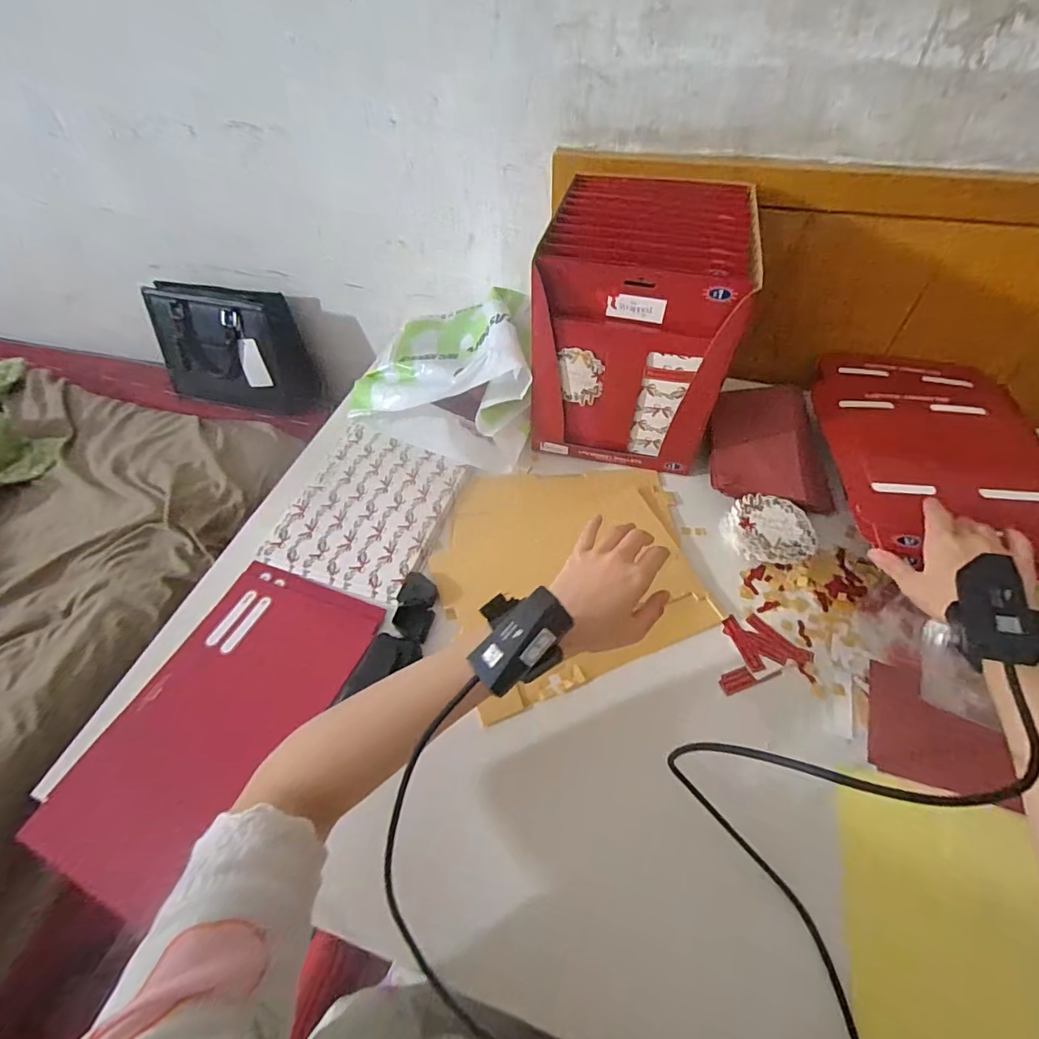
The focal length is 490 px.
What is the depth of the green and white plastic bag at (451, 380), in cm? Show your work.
Opposite edges: (494, 287), (494, 473)
True size ≈ 24.9 cm
Size in pixels = 473 - 287 = 186 px
Distance from the camera = focal length · true size / size in pixels = 490 · 24.9 / 186 = 65.6 cm
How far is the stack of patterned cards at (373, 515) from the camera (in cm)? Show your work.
Opposite edges: (396, 440), (325, 587)
True size ≈ 19.8 cm
Size in pixels = √((396 - 325)² + (587 - 440)²) = 163 px
Distance from the camera = focal length · true size / size in pixels = 490 · 19.8 / 163 = 59.5 cm
